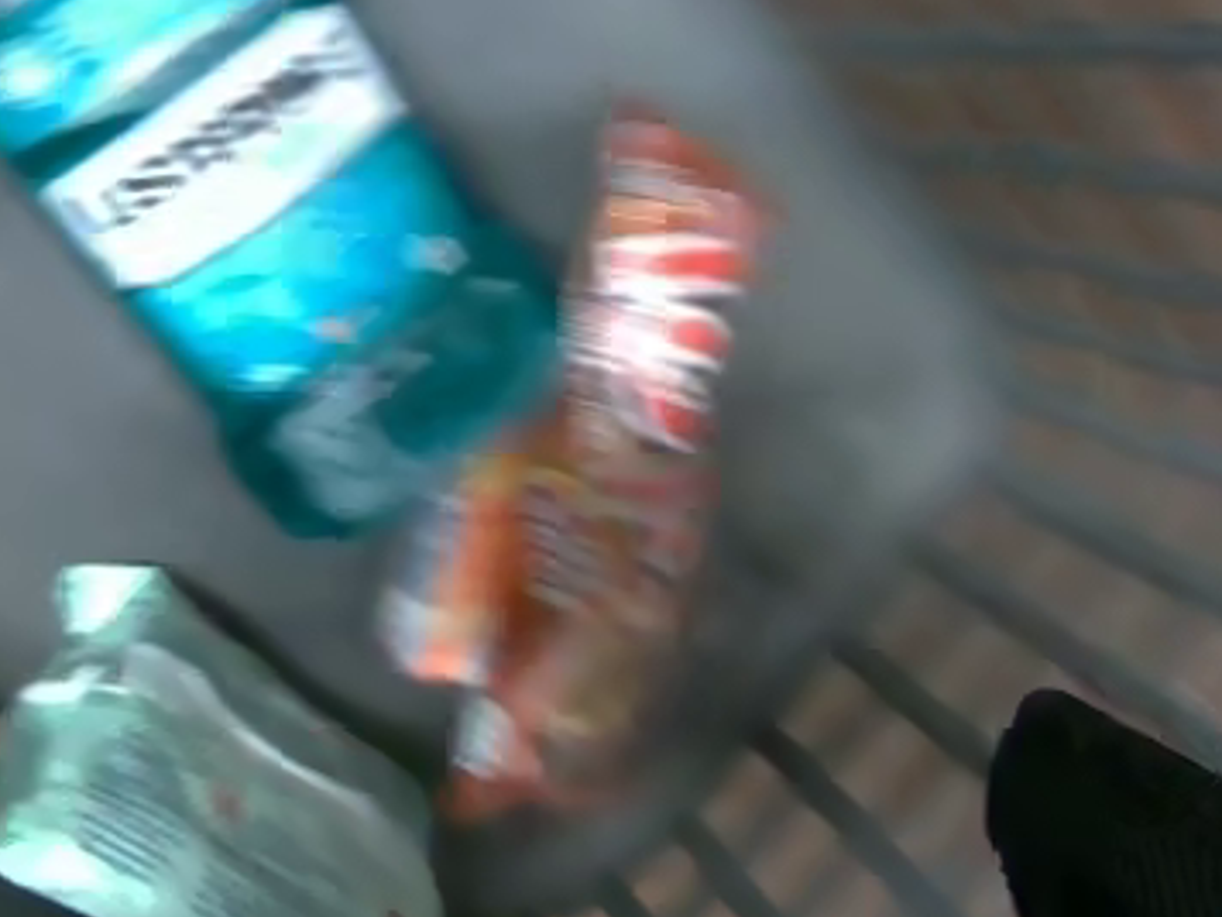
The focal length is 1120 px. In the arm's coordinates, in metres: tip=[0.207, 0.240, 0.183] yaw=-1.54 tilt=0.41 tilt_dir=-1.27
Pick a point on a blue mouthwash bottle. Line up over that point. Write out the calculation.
Blue mouthwash bottle: at (221, 187)
Going straight down, the gripper lands at: (175, 314)
Offset right in the picture ~ 0.010 m
Offset up in the picture ~ 0.024 m
Picture right, in the arm's axes = (cos(yaw), sin(yaw)) = (cos(-1.54), sin(-1.54)) = (0.031, -1.000)
Picture up, in the arm's axes = (-sin(yaw), cos(yaw)) = (1.000, 0.031)
Move = offset right * picture right + offset up * picture up = 0.010 * (0.031, -1.000) + 0.024 * (1.000, 0.031) = (0.024, -0.009) m
New position = tip + move = (0.207, 0.240) + (0.024, -0.009) = (0.231, 0.231) m
Length of the move = sqrt(0.024**2 + (-0.009)**2) = 0.026 m
Lined up before moving (within 0.02 m)? 0.026 >= 0.02, so no
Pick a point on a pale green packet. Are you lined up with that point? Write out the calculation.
Pale green packet: at (190, 805)
Going straight down, the gripper lands at: (175, 314)
Offset right in the picture ~ -0.009 m
Offset up in the picture ~ -0.093 m
Picture right, in the arm's axes = (cos(yaw), sin(yaw)) = (cos(-1.54), sin(-1.54)) = (0.031, -1.000)
Picture up, in the arm's axes = (-sin(yaw), cos(yaw)) = (1.000, 0.031)
Move = offset right * picture right + offset up * picture up = -0.009 * (0.031, -1.000) + (-0.093) * (1.000, 0.031) = (-0.093, 0.006) m
New position = tip + move = (0.207, 0.240) + (-0.093, 0.006) = (0.114, 0.246) m
Length of the move = sqrt((-0.093)**2 + 0.006**2) = 0.093 m
Lined up (within 0.02 m)? 0.093 >= 0.02, so no
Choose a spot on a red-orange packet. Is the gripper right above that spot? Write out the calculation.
Red-orange packet: at (602, 458)
Going straight down, the gripper lands at: (175, 314)
Offset right in the picture ~ 0.086 m
Offset up in the picture ~ -0.039 m
Picture right, in the arm's axes = (cos(yaw), sin(yaw)) = (cos(-1.54), sin(-1.54)) = (0.031, -1.000)
Picture up, in the arm's axes = (-sin(yaw), cos(yaw)) = (1.000, 0.031)
Move = offset right * picture right + offset up * picture up = 0.086 * (0.031, -1.000) + (-0.039) * (1.000, 0.031) = (-0.036, -0.087) m
New position = tip + move = (0.207, 0.240) + (-0.036, -0.087) = (0.171, 0.153) m
Length of the move = sqrt((-0.036)**2 + (-0.087)**2) = 0.094 m
Lined up (within 0.02 m)? 0.094 >= 0.02, so no
